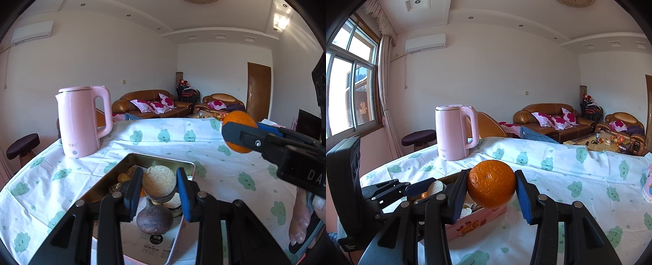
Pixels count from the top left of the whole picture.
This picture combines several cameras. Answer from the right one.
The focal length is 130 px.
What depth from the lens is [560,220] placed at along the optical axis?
5.8 centimetres

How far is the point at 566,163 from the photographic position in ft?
1.128

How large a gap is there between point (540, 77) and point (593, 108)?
74.18 inches

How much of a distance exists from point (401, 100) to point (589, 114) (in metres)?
4.695

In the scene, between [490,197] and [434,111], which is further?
[434,111]

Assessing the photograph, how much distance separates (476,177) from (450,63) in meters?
2.512

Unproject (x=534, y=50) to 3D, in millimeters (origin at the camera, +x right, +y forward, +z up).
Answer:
(1098, 2428, 2279)

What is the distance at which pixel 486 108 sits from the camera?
2427 mm

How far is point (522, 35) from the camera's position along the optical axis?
7.301ft

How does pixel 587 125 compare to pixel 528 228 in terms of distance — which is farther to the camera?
pixel 587 125

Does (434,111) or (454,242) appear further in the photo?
(434,111)

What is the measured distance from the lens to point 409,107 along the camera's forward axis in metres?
1.916

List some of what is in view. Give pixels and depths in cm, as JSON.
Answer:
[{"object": "dimpled orange", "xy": [491, 183], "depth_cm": 9.7}]

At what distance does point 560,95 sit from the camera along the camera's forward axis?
2.990 meters

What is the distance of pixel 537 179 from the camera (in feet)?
1.087

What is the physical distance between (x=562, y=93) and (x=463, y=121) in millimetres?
3570

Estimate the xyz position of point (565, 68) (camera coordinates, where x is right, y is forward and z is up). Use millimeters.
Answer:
(2313, 2870, 2212)

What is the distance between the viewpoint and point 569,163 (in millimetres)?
339
